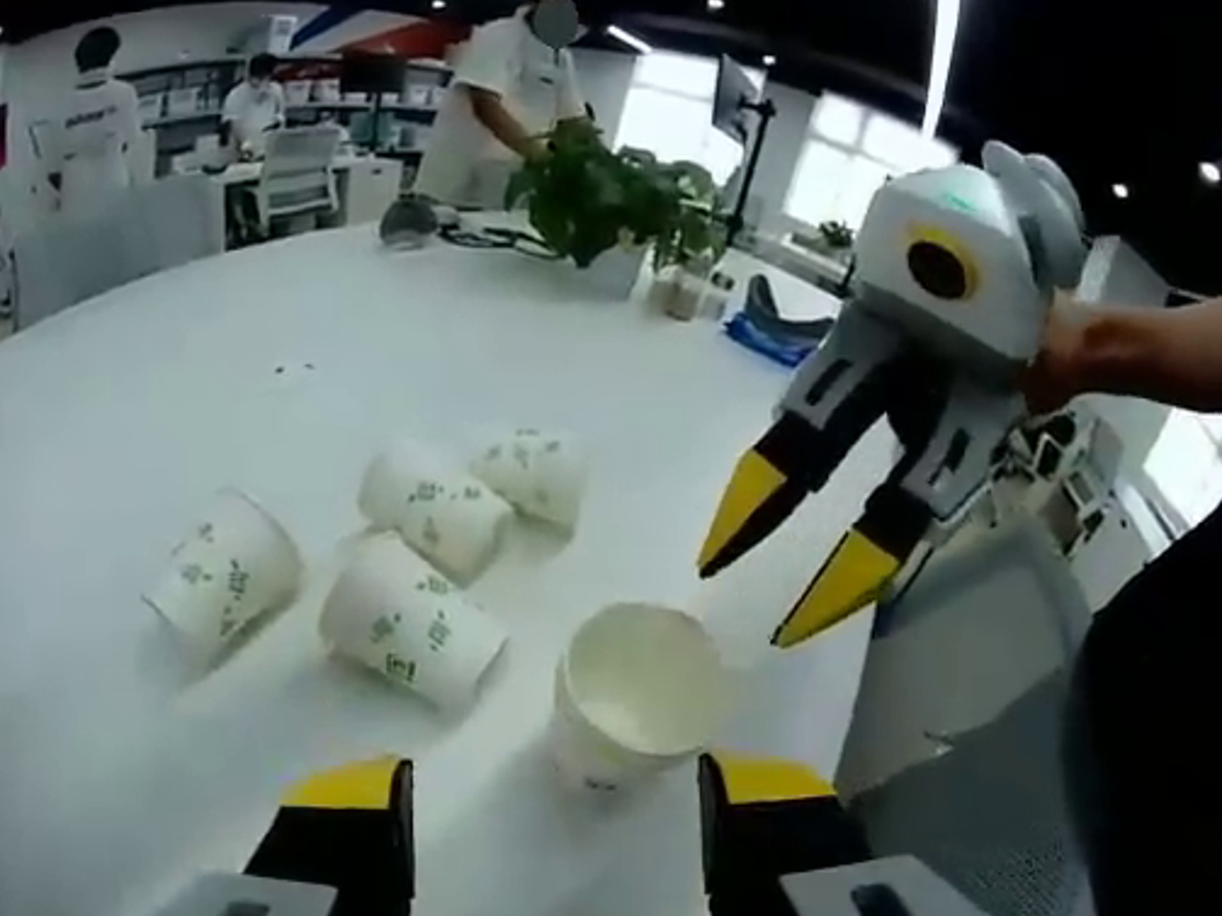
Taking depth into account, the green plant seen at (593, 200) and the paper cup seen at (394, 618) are 69.5cm apart.
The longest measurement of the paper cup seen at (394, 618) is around 8.3cm.
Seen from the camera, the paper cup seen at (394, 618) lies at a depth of 23.3cm.
